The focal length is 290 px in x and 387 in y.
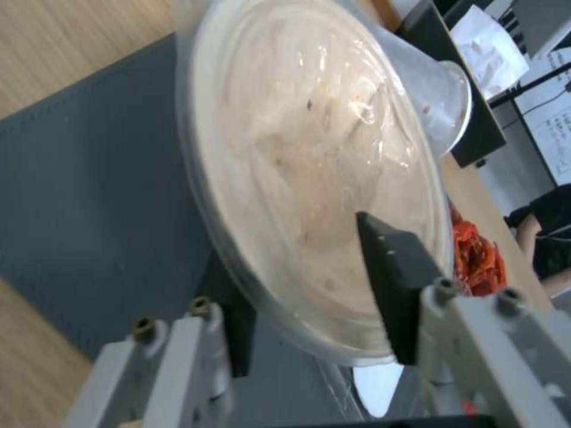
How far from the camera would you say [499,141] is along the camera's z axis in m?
0.502

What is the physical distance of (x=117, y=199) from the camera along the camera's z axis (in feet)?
0.419

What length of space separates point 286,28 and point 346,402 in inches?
6.26

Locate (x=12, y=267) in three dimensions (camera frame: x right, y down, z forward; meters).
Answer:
(-0.095, 0.013, 0.099)

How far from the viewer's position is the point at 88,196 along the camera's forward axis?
0.121 m

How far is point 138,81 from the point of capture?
0.508 ft

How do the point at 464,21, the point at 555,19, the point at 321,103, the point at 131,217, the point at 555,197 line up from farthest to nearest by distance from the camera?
the point at 555,197
the point at 555,19
the point at 464,21
the point at 321,103
the point at 131,217

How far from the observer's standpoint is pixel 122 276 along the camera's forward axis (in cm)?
11.9

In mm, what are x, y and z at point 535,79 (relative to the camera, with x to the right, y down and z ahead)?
(1686, -711, 1954)

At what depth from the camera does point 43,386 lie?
94 mm

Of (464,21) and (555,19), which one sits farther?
(555,19)

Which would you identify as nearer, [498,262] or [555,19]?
[498,262]

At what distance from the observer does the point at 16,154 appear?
11.0 cm

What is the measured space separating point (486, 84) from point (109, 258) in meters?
0.603

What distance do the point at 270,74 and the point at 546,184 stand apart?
3.030 metres

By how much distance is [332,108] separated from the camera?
0.185m

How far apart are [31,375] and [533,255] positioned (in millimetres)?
2149

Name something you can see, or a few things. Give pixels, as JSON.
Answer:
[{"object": "clear plastic cup", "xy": [439, 88]}]
